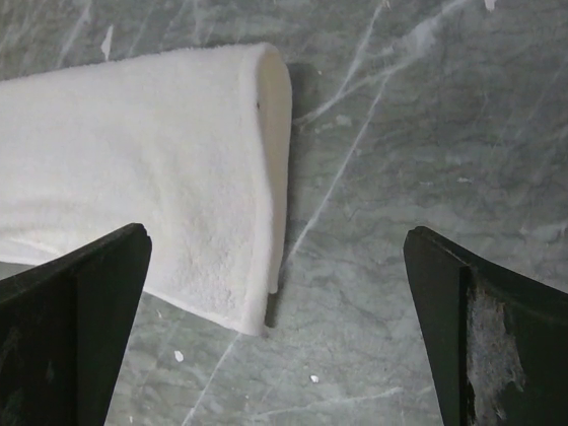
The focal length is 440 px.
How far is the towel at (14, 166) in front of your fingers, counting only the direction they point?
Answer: 16.2 centimeters
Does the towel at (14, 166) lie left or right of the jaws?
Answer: left
